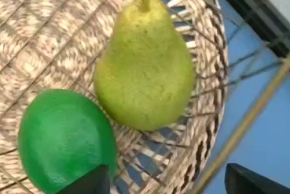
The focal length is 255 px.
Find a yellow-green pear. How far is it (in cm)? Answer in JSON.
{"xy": [145, 61], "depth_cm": 15.5}
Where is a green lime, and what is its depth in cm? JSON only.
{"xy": [67, 140], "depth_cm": 16.3}
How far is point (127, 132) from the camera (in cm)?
22.9
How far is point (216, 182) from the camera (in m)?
0.234
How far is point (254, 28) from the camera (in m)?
0.250
